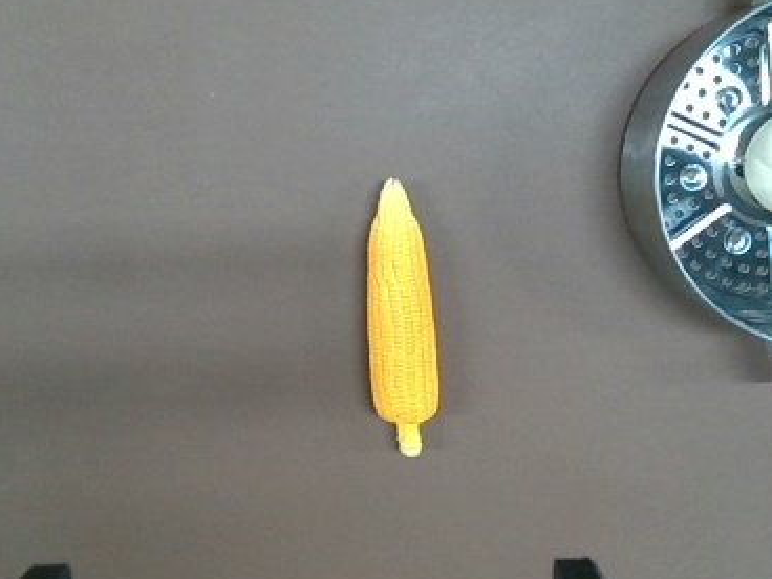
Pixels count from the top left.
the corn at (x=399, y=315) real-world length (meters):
0.210
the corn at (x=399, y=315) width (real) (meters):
0.047
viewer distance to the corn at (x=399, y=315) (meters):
0.585
